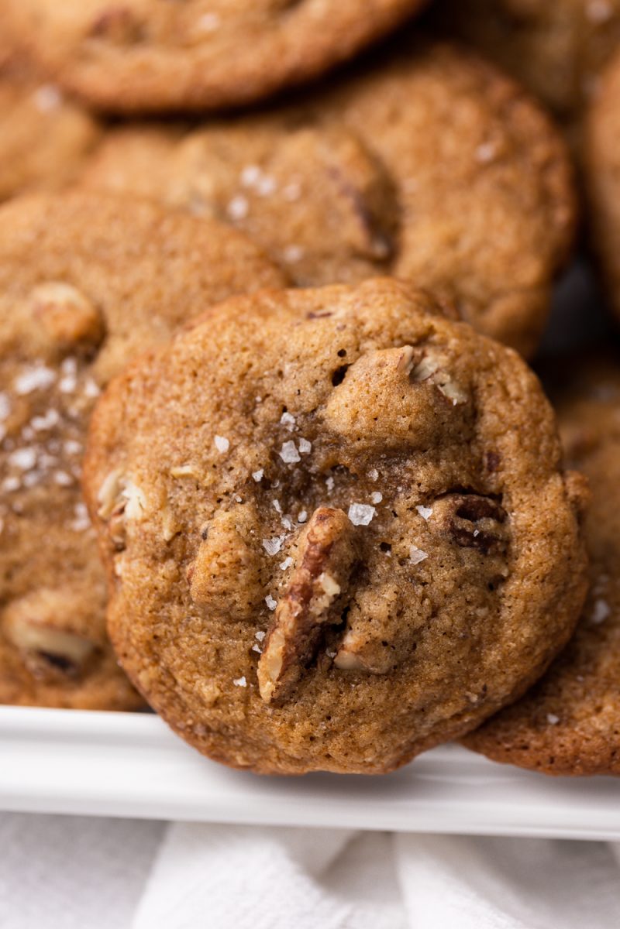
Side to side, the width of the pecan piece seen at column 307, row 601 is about 7 mm.
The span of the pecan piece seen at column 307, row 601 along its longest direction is 26 mm.
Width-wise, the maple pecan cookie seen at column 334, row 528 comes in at 68 mm.
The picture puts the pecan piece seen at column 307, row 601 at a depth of 196 mm.
